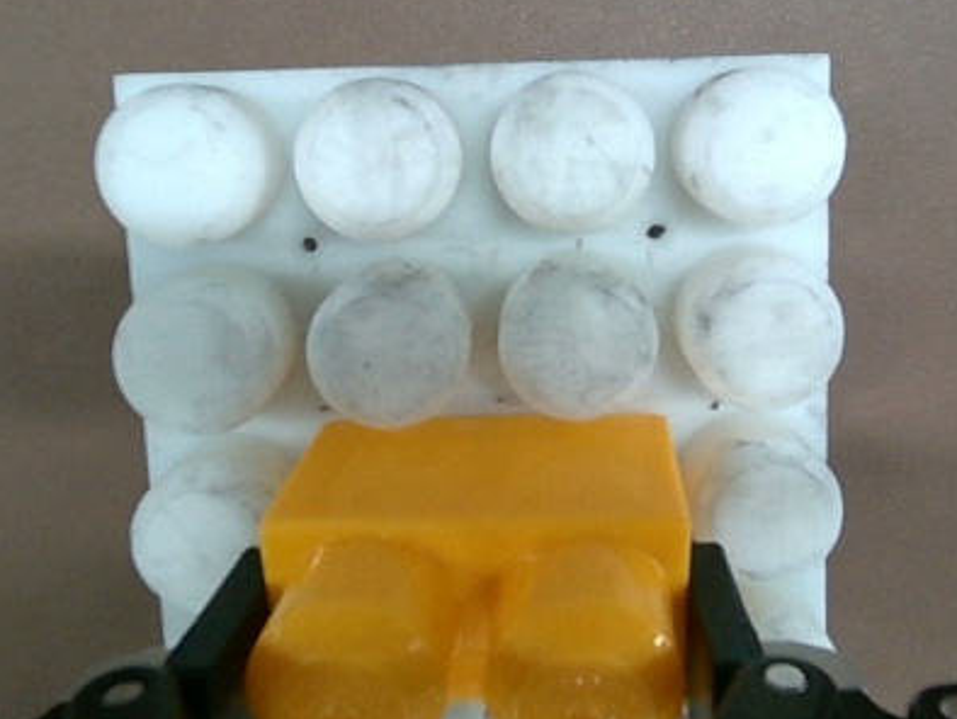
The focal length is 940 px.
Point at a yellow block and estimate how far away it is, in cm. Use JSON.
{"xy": [496, 559], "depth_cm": 13.6}
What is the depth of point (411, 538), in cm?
13.6
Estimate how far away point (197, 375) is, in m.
0.155
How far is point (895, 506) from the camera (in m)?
0.183
